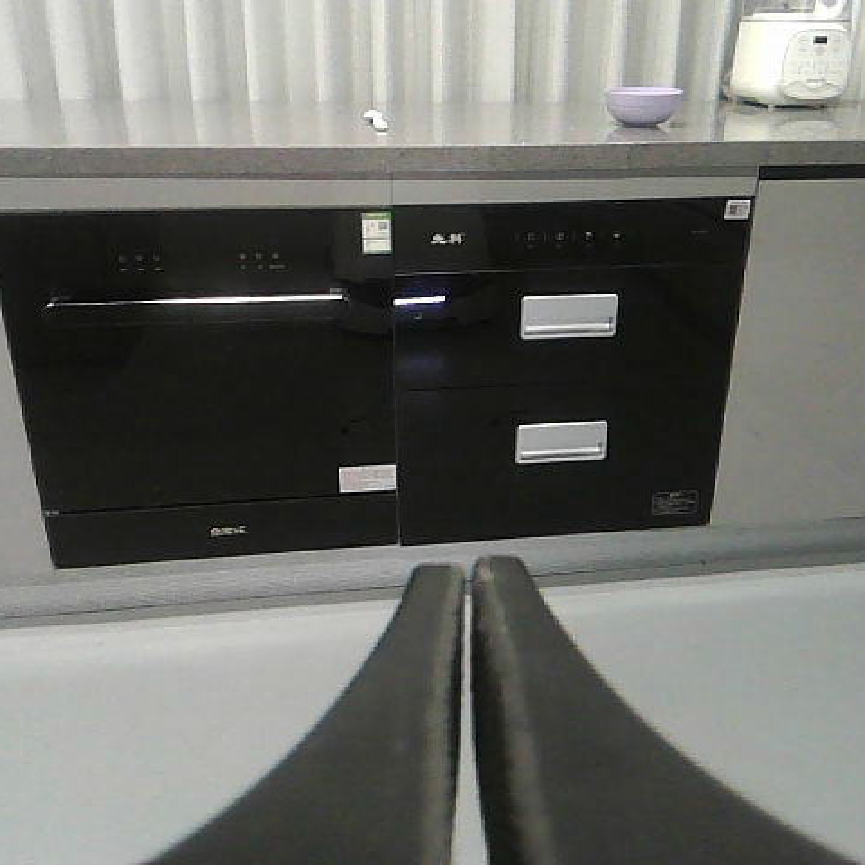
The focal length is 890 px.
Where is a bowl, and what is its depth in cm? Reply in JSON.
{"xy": [635, 107], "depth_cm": 157.5}
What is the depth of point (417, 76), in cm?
192.4
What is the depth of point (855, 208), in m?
1.502
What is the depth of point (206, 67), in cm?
184.6
